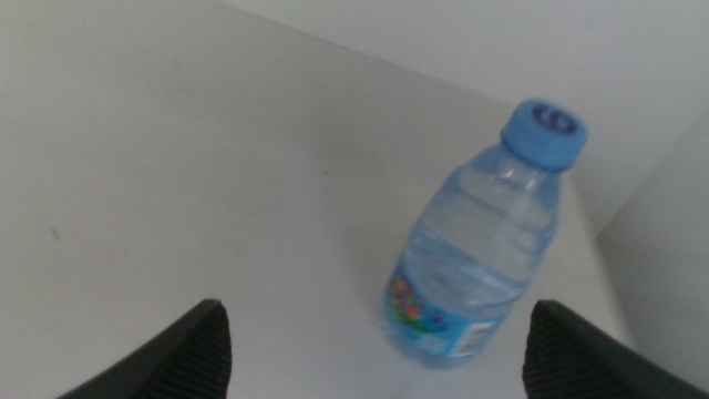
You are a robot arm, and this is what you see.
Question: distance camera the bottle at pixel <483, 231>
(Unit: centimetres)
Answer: 21.6 cm.

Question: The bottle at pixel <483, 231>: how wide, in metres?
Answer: 0.056 m.

